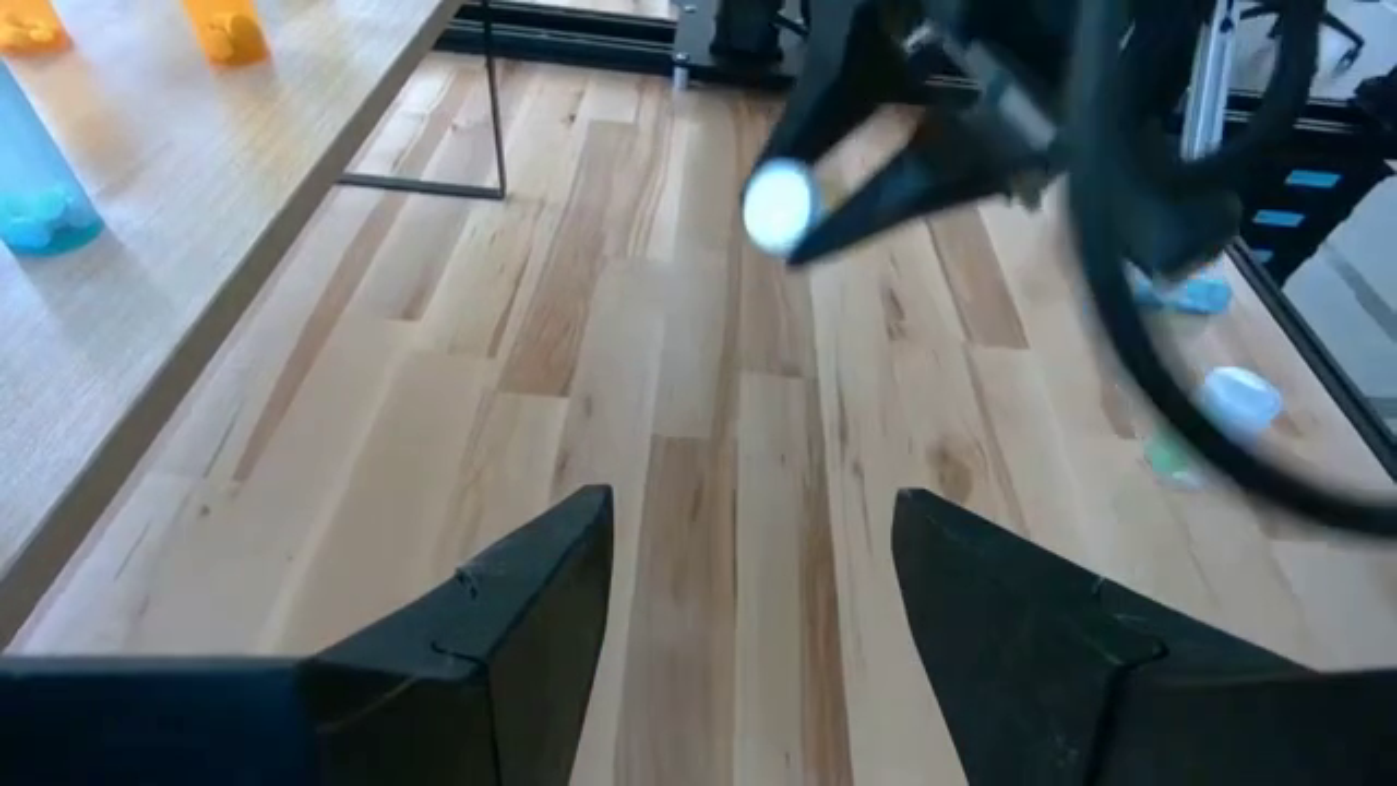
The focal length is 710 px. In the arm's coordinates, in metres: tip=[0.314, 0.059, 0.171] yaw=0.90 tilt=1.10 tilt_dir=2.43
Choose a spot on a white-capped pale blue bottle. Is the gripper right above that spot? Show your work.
White-capped pale blue bottle: pixel (51, 221)
Going straight down, the gripper lands: below the image
Offset right in the image ≈ -0.183 m
Offset up in the image ≈ 0.102 m
Image right, in the arm's axes = (cos(yaw), sin(yaw)) = (cos(0.90), sin(0.90)) = (0.622, 0.783)
Image up, in the arm's axes = (-sin(yaw), cos(yaw)) = (-0.783, 0.622)
Move = offset right × image right + offset up × image up = -0.183 × (0.622, 0.783) + 0.102 × (-0.783, 0.622) = (-0.194, -0.080) m
New position = tip + move = (0.314, 0.059) + (-0.194, -0.080) = (0.120, -0.021) m
Length of the move = √((-0.194)² + (-0.080)²) = 0.210 m
Lined up (within 0.02 m)? 0.210 ≥ 0.02, so no
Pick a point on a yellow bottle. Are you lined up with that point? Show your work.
Yellow bottle: pixel (245, 44)
Going straight down, the gripper lands: below the image
Offset right in the image ≈ -0.181 m
Offset up in the image ≈ 0.219 m
Image right, in the arm's axes = (cos(yaw), sin(yaw)) = (cos(0.90), sin(0.90)) = (0.622, 0.783)
Image up, in the arm's axes = (-sin(yaw), cos(yaw)) = (-0.783, 0.622)
Move = offset right × image right + offset up × image up = -0.181 × (0.622, 0.783) + 0.219 × (-0.783, 0.622) = (-0.284, -0.006) m
New position = tip + move = (0.314, 0.059) + (-0.284, -0.006) = (0.030, 0.053) m
Length of the move = √((-0.284)² + (-0.006)²) = 0.284 m
Lined up (within 0.02 m)? 0.284 ≥ 0.02, so no
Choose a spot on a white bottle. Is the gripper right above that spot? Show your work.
White bottle: pixel (1238, 400)
Going straight down, the gripper lands: below the image
Offset right in the image ≈ 0.250 m
Offset up in the image ≈ 0.161 m
Image right, in the arm's axes = (cos(yaw), sin(yaw)) = (cos(0.90), sin(0.90)) = (0.622, 0.783)
Image up, in the arm's axes = (-sin(yaw), cos(yaw)) = (-0.783, 0.622)
Move = offset right × image right + offset up × image up = 0.250 × (0.622, 0.783) + 0.161 × (-0.783, 0.622) = (0.029, 0.296) m
New position = tip + move = (0.314, 0.059) + (0.029, 0.296) = (0.343, 0.355) m
Length of the move = √(0.029² + 0.296²) = 0.297 m
Lined up (within 0.02 m)? 0.297 ≥ 0.02, so no
